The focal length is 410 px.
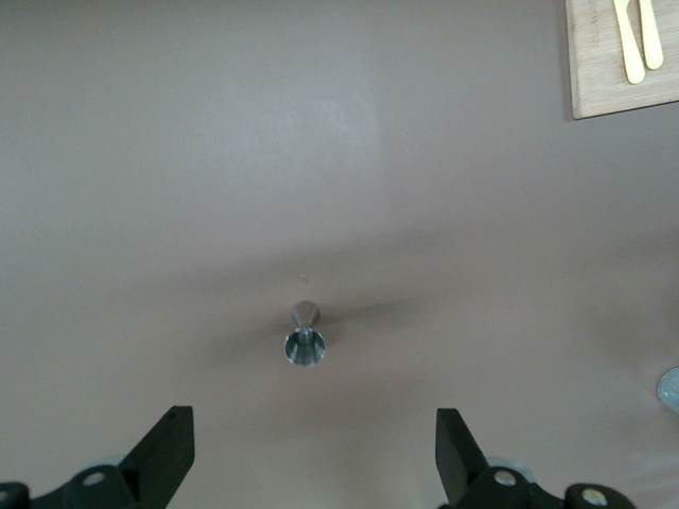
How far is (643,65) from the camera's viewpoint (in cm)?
53.7

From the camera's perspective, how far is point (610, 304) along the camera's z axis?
627 mm

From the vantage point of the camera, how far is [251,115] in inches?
20.73

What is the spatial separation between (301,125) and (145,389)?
434mm

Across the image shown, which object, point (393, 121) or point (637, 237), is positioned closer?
point (393, 121)

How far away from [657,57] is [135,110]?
678 millimetres

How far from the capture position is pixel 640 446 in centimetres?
68.6

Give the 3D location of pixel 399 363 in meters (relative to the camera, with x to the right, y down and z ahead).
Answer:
(0.084, 0.157, 0.618)

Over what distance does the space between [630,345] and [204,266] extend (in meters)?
0.663

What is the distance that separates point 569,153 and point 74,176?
66.5cm

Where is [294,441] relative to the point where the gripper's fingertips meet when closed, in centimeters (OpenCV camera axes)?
(-6.5, 21.9, 46.4)

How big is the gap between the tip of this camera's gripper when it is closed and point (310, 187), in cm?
42.1

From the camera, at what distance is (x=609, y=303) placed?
62.7 centimetres

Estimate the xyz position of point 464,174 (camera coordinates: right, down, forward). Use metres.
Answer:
(0.167, -0.117, 0.567)

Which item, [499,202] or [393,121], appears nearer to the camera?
[393,121]

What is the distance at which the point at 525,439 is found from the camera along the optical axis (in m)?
0.665

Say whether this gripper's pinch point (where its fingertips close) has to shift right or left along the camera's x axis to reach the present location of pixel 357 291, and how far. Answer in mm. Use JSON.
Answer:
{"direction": "right", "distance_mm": 30}

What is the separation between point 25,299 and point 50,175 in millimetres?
172

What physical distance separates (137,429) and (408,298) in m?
0.445

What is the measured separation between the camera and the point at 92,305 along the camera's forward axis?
0.558 m

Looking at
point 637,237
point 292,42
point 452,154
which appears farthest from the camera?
point 637,237

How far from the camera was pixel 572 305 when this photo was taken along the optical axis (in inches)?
24.50

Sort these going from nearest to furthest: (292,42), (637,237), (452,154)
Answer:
1. (292,42)
2. (452,154)
3. (637,237)

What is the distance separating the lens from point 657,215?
1.979 ft

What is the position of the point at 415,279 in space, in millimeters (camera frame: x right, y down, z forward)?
(103, 30, 593)

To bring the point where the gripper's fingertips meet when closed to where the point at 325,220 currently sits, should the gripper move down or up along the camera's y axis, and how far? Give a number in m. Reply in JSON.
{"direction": "up", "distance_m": 0.115}

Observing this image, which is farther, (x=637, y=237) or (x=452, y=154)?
(x=637, y=237)
